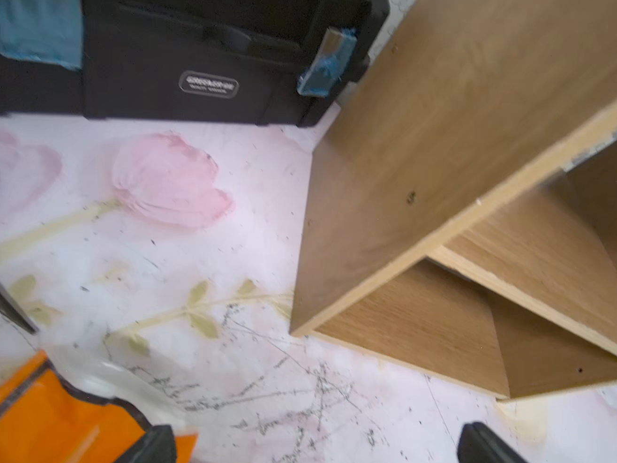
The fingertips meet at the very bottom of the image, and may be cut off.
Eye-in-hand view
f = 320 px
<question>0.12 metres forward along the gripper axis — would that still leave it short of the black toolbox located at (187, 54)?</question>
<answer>Yes</answer>
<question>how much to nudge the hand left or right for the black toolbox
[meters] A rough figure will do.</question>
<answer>Measured left/right from the fingertips, the black toolbox sits 0.11 metres left.</answer>
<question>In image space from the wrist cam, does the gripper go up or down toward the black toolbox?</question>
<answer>Per the wrist feed, pointing the jaws at the black toolbox needs a move up.</answer>
